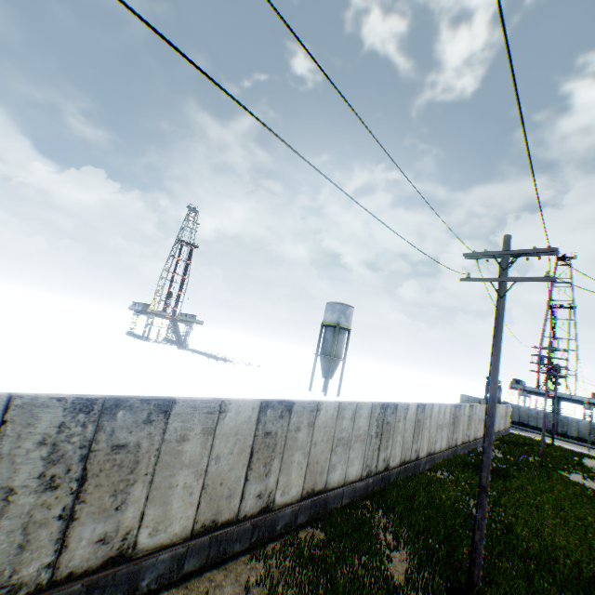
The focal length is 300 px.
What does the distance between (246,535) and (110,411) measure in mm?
5044

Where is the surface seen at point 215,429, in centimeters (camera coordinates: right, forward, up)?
(-188, 681, -303)

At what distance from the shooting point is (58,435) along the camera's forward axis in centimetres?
473

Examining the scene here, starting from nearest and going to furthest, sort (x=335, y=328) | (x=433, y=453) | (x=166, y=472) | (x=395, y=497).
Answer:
1. (x=166, y=472)
2. (x=395, y=497)
3. (x=433, y=453)
4. (x=335, y=328)

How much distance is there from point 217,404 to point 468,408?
23139mm

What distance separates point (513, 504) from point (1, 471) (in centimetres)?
1969

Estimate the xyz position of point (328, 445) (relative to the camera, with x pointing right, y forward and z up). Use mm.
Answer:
(1049, 10016, -4992)

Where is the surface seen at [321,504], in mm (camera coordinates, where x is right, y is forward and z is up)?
(778, 9766, -6790)

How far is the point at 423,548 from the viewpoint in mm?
8820

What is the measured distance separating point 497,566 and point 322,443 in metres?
6.29

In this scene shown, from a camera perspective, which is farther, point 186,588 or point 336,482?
point 336,482

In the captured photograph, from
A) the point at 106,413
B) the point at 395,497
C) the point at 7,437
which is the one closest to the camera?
the point at 7,437

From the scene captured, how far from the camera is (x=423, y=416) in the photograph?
1630cm

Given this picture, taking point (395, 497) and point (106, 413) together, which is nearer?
point (106, 413)

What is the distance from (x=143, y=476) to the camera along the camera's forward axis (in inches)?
225

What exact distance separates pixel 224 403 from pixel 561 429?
61825mm

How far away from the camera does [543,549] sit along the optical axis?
10133mm

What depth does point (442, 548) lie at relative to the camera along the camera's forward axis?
9.69 metres

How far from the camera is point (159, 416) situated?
588 centimetres

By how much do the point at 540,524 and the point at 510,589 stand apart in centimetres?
655

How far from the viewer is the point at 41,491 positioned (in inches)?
181

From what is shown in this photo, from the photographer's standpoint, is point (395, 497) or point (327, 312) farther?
point (327, 312)

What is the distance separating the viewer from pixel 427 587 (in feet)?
24.2
